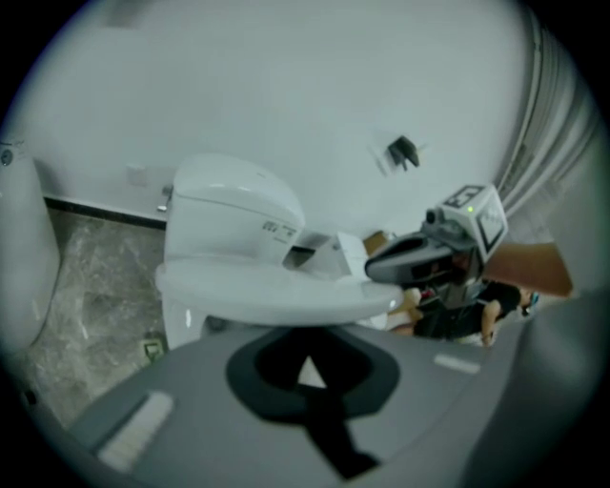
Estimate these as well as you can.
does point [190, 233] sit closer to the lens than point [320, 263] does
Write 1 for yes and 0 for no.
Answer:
1
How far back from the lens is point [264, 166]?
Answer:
53.7 cm
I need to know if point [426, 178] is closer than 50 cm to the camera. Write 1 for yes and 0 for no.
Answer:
0
